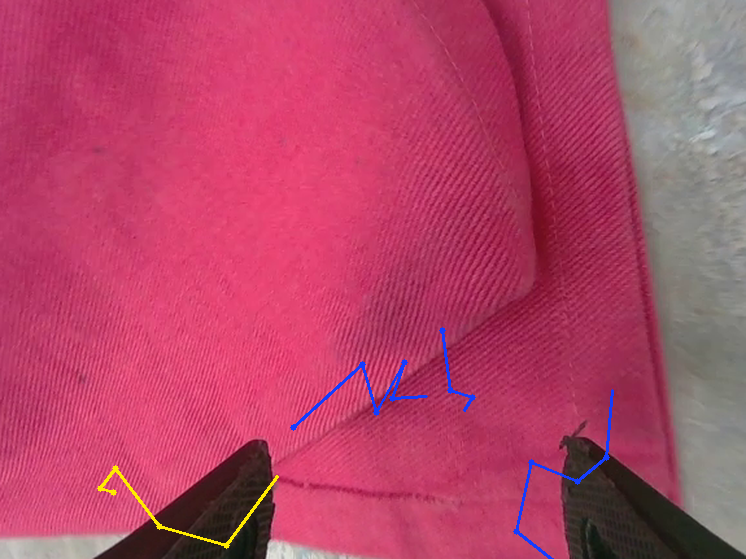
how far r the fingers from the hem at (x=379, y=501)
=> about 5.2cm
